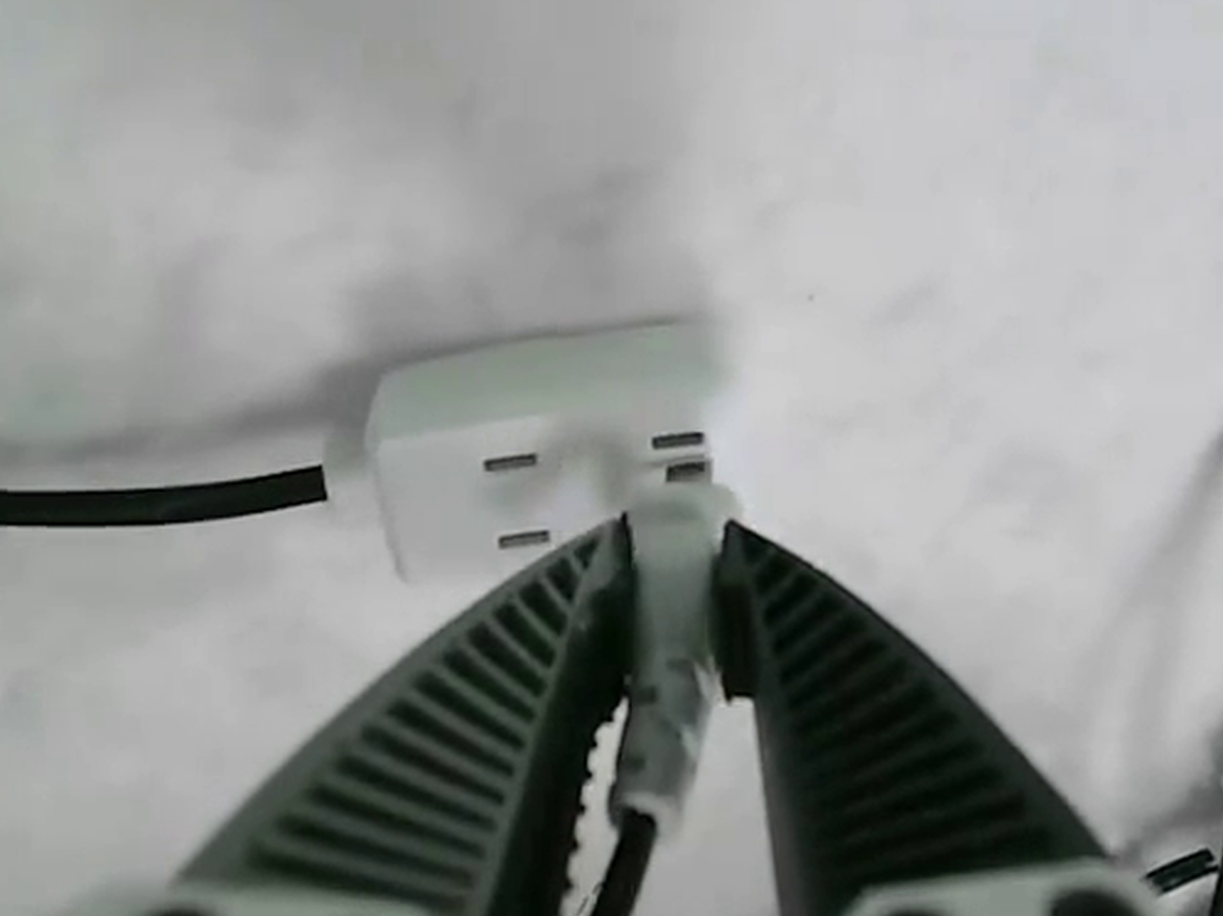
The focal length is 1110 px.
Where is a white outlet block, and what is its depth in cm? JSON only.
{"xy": [509, 445], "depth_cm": 15.7}
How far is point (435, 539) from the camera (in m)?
0.16
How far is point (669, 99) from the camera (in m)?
0.15
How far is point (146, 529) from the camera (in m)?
0.16
